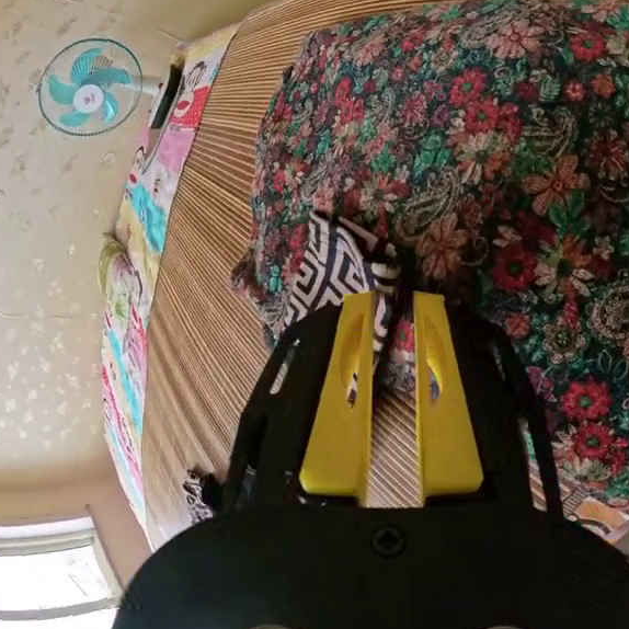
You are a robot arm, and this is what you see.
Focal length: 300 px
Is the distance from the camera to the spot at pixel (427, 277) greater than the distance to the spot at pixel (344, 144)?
Nope.
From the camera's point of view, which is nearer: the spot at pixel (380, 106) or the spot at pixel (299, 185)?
It's the spot at pixel (380, 106).
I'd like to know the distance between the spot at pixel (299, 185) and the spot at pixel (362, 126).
Straight line: 9.4cm.
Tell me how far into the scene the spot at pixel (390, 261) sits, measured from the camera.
The camera is 20.6cm from the spot at pixel (390, 261).
